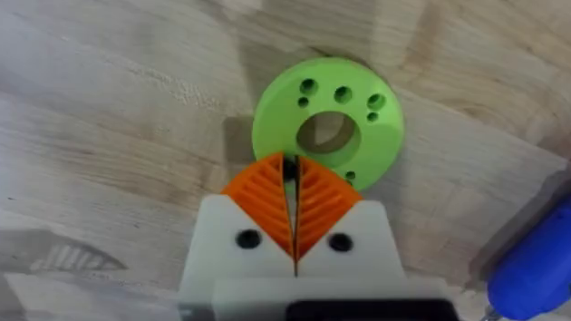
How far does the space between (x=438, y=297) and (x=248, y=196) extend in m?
0.096

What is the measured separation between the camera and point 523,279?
24.3 centimetres

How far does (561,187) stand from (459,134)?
0.100 m

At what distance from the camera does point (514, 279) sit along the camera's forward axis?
248 mm

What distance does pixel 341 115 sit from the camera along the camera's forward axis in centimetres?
20.3

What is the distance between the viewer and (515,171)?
23.3cm

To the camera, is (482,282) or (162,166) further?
(482,282)

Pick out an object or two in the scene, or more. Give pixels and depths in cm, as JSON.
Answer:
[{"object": "small dark screw", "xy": [289, 167], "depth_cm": 20.1}]

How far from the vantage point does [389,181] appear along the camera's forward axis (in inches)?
9.19

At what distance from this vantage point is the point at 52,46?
0.179 meters

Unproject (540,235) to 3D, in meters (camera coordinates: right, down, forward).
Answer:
(0.186, 0.055, 0.240)

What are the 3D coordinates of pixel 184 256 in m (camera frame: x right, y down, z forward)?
(-0.079, 0.075, 0.262)

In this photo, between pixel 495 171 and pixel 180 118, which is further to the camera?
pixel 495 171

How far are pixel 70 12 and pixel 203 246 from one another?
140 millimetres

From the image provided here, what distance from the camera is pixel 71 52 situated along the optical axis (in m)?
0.181

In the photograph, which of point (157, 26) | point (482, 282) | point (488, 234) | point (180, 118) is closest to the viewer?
point (157, 26)

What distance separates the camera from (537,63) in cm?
19.4

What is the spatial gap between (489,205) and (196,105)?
22.3 cm
